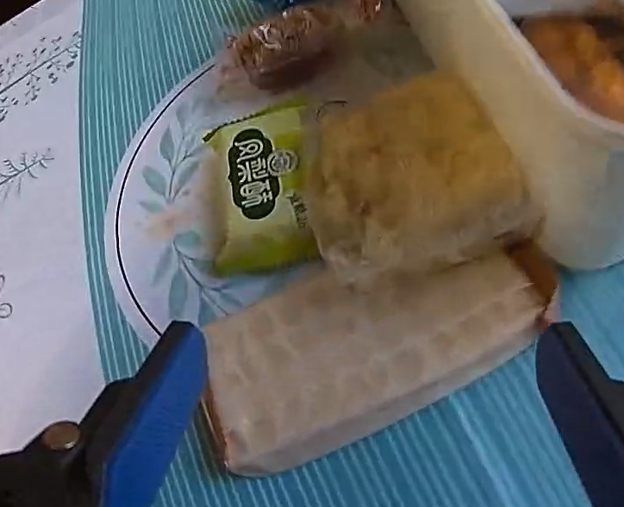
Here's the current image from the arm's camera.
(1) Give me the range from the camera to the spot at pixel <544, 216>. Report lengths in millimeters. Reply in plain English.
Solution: Along the camera's viewing axis, the spot at pixel <544, 216> is 151 mm out.
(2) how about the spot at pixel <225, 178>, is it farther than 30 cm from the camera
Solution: no
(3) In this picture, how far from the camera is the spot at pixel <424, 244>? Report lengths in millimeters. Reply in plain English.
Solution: The spot at pixel <424, 244> is at a depth of 157 mm.
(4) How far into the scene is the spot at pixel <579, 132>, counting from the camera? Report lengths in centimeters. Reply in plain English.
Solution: The spot at pixel <579, 132> is at a depth of 10.3 cm.
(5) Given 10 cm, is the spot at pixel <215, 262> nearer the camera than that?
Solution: no
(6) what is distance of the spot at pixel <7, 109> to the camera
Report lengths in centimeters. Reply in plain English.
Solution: Seen from the camera, the spot at pixel <7, 109> lies at a depth of 31.1 cm.
